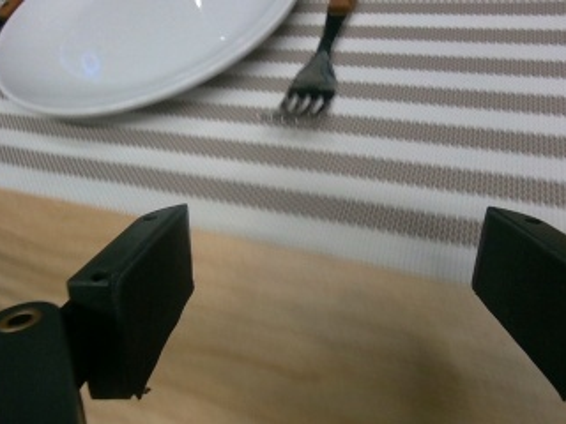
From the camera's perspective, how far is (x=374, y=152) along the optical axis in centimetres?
16.5

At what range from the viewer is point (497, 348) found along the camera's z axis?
0.384 feet

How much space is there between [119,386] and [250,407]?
67 mm

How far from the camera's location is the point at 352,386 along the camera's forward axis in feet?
0.396

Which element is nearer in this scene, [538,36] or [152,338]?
[152,338]

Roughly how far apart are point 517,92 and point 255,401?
0.165m

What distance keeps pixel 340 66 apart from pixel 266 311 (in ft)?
0.429

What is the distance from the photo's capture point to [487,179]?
14.7 cm

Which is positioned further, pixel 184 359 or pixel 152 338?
pixel 184 359

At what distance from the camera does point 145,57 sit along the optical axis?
0.761 ft

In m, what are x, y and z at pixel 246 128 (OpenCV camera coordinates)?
(-0.018, -0.041, 0.189)

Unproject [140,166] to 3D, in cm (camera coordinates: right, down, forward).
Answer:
(-7.0, -2.2, 19.1)

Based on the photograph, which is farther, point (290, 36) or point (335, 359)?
point (290, 36)

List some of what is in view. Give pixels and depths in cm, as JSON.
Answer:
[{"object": "fork", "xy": [315, 83], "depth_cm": 19.0}, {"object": "plate", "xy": [133, 45], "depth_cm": 24.1}]

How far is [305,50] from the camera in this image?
0.210m

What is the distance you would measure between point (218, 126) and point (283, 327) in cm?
10.7

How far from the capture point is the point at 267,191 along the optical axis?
166 millimetres

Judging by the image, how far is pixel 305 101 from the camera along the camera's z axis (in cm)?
18.6
